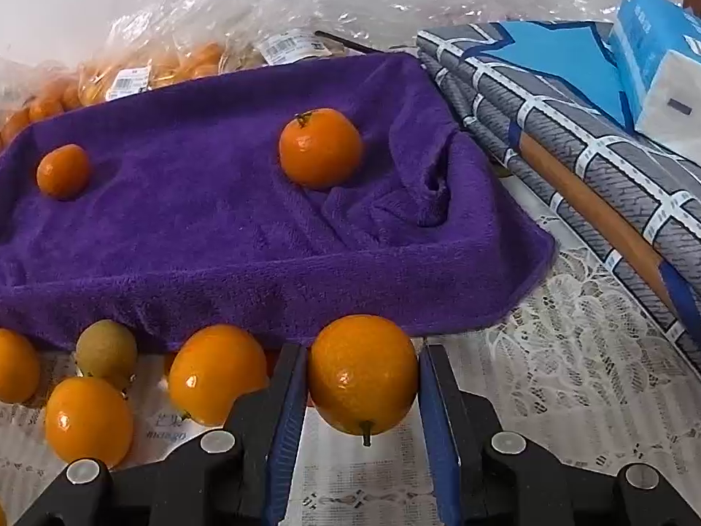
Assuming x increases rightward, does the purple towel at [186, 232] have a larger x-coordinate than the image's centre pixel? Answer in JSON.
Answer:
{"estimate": "no"}
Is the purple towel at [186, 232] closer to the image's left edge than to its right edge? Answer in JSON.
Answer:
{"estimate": "yes"}
